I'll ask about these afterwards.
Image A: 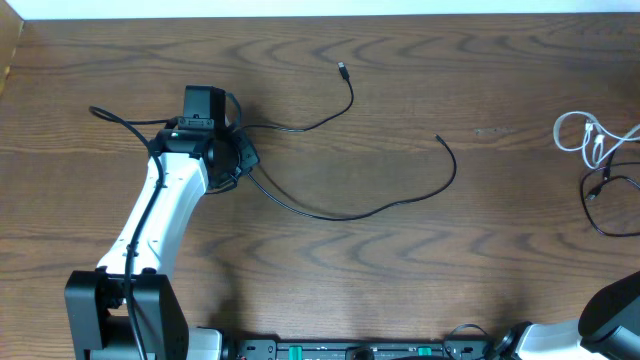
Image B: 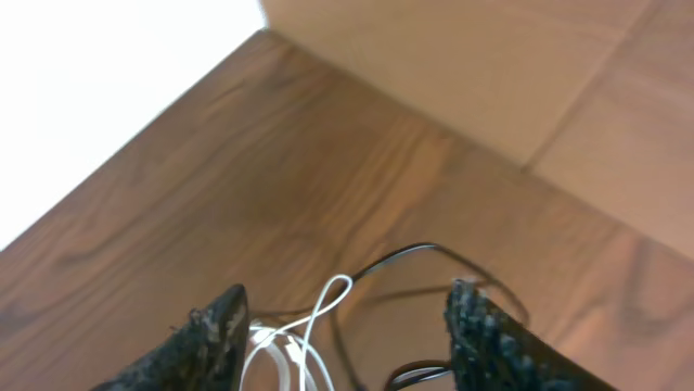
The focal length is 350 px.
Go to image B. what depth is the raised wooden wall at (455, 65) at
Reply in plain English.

Somewhere near 33.9 cm.

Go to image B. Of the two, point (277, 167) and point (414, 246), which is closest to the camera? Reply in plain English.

Point (414, 246) is closer to the camera.

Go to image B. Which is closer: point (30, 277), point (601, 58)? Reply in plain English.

That would be point (601, 58).

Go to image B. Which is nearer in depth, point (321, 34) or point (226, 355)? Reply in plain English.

Point (226, 355) is the nearer one.

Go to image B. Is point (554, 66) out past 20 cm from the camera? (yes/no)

Yes

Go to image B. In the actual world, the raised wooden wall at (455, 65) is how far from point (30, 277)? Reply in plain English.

Around 50.3 cm.

